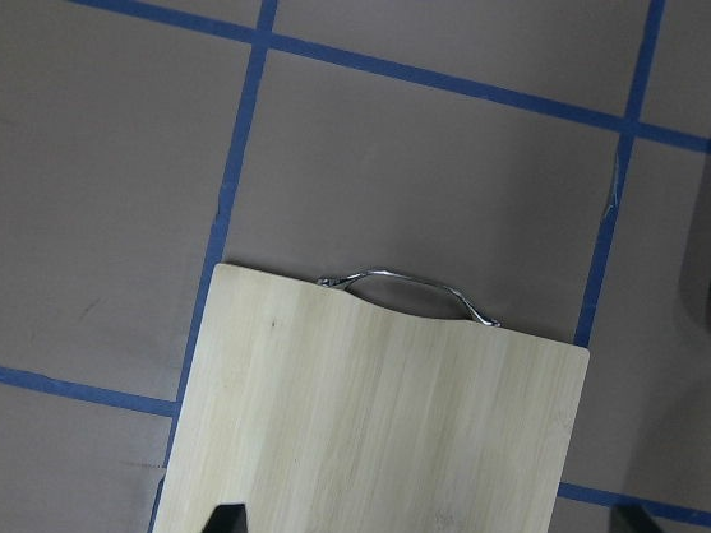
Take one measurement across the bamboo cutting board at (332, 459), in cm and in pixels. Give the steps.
True size ≈ 24.0 cm
Endpoints: (179, 424), (551, 511)
Size in pixels = sqrt((551 - 179)^2 + (511 - 424)^2) = 382 px
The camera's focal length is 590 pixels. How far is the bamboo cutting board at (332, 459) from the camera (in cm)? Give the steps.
Depth = focal length * true size / size in pixels = 590 * 24.0 / 382 = 37.1 cm
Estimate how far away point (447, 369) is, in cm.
37.2
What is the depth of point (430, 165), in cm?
38.0
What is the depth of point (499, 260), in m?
0.383
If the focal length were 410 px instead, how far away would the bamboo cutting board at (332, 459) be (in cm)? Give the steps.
Depth = focal length * true size / size in pixels = 410 * 24.0 / 382 = 25.8 cm
